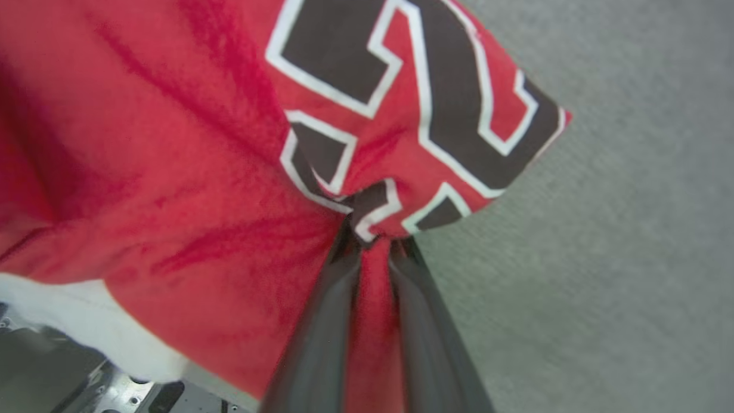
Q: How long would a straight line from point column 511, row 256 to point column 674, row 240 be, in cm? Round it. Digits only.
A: 8
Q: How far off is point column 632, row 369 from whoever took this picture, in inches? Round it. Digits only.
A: 5
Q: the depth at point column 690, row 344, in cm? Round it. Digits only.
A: 14
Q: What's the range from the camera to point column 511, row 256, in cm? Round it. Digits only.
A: 12
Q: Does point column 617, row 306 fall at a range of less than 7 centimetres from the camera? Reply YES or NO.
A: NO
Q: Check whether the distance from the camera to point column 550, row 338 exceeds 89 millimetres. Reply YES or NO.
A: YES
